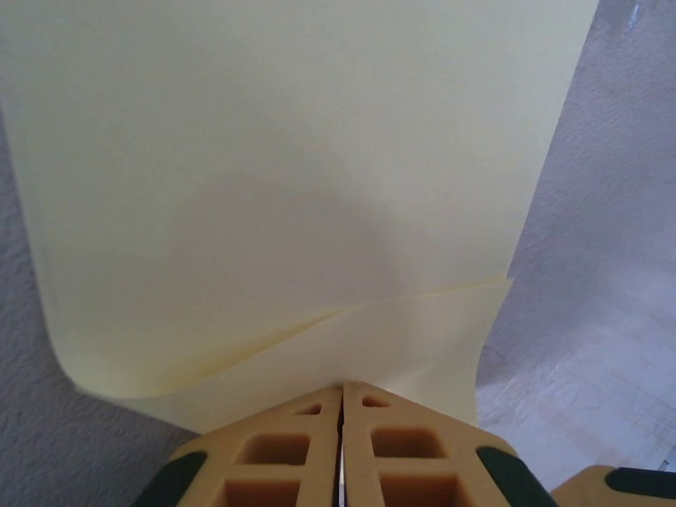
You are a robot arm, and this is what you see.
<question>Checking: how far is pixel x=200, y=307 from pixel x=588, y=331?
Options: 163 mm | 90 mm</question>
<answer>163 mm</answer>
<question>Checking: how far is pixel x=641, y=250 from the sheet at x=296, y=158?
Options: 411 mm | 259 mm | 163 mm</question>
<answer>163 mm</answer>
<question>Checking: how far is pixel x=322, y=87 from pixel x=505, y=205?
Options: 89 mm | 137 mm | 209 mm | 58 mm</question>
<answer>58 mm</answer>
<question>Checking: how far is pixel x=307, y=200 from pixel x=627, y=126?
Options: 103 mm | 55 mm | 195 mm</question>
<answer>103 mm</answer>
<question>Estimate the camera's range to the sheet at x=296, y=158.
Options: 63 mm | 211 mm | 115 mm</question>
<answer>63 mm</answer>
<question>Guess how far pixel x=200, y=307 is from the lens.
Options: 93 mm | 65 mm | 31 mm | 45 mm</question>
<answer>65 mm</answer>
<question>Depth-wise, which is further back, pixel x=588, y=331 or pixel x=307, y=200?
Options: pixel x=588, y=331 | pixel x=307, y=200</question>
<answer>pixel x=588, y=331</answer>
